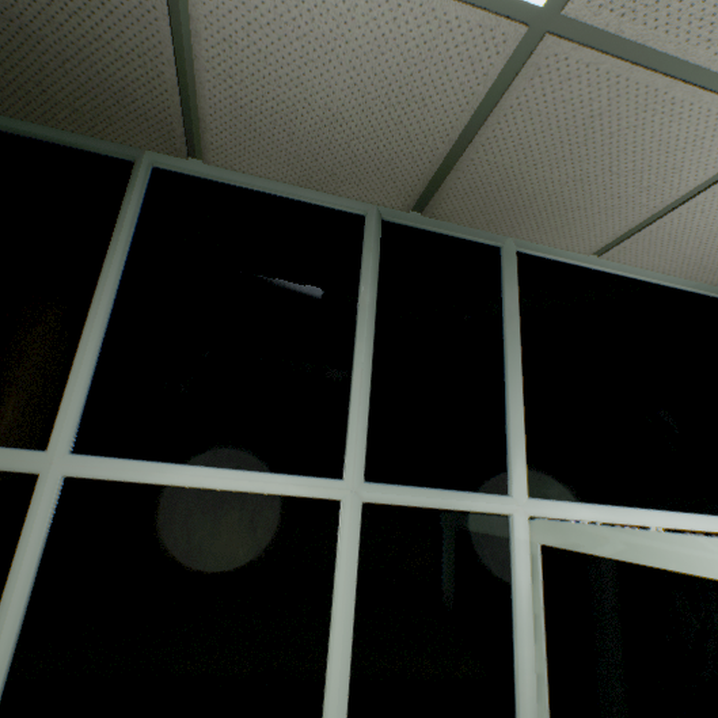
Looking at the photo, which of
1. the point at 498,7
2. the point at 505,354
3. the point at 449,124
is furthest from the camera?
the point at 505,354

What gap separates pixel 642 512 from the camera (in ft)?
6.36

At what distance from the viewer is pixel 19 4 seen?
4.07 feet

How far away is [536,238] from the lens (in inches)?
85.1

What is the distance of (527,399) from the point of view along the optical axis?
1.97 m

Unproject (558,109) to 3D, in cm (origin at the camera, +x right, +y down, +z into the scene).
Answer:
(67, -84, 145)

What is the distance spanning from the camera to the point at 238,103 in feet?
4.99

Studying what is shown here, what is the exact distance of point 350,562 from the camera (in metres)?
1.56

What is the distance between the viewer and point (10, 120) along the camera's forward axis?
1651mm

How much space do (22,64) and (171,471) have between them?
1.47m

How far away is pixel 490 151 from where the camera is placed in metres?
1.65

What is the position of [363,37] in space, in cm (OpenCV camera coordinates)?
(1, -96, 127)

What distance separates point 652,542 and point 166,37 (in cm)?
207

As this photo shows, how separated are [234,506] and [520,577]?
1124 mm

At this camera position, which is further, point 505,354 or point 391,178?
point 505,354

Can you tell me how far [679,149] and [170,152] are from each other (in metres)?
1.97

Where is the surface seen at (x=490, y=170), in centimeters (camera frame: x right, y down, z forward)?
(53, -76, 174)

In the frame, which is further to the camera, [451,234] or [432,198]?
[451,234]

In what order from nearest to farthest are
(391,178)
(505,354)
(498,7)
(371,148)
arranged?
(498,7) → (371,148) → (391,178) → (505,354)

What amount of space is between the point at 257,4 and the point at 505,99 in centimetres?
82

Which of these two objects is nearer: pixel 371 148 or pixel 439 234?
pixel 371 148

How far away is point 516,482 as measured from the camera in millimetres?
1815

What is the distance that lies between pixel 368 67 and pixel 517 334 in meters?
1.26
